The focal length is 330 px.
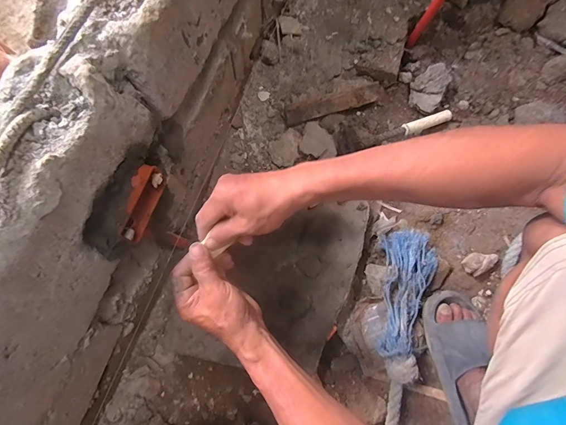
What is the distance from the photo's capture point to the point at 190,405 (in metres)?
0.626

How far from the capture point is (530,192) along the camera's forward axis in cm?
31.4

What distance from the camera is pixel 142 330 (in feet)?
2.112

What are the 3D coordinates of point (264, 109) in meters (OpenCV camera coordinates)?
(-0.043, -0.239, 0.778)

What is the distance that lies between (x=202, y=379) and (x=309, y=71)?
702 millimetres

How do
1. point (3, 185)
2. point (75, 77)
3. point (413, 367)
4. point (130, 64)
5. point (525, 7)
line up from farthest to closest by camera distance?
point (525, 7)
point (413, 367)
point (130, 64)
point (75, 77)
point (3, 185)

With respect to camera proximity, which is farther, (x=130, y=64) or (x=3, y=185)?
(x=130, y=64)

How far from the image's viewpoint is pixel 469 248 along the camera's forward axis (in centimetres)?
71.1

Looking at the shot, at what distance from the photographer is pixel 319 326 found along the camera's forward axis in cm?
65.1

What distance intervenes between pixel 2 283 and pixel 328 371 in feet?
1.850

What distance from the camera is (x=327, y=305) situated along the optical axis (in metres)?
0.662

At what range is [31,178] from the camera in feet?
0.971

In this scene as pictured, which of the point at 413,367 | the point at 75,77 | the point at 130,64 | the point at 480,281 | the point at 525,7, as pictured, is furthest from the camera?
the point at 525,7

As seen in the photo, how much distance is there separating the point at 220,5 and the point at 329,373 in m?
0.678

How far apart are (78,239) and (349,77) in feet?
2.238

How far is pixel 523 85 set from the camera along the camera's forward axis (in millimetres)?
757

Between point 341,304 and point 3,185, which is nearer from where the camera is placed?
point 3,185

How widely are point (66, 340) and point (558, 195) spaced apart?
550 millimetres

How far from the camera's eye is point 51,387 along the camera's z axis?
0.403 metres

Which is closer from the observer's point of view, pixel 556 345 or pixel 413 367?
pixel 556 345

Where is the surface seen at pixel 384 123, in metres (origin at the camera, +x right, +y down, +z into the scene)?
(0.247, -0.218, 0.817)

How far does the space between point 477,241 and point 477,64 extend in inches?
17.16

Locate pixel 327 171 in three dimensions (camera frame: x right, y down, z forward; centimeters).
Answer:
(4.9, -4.4, 36.6)
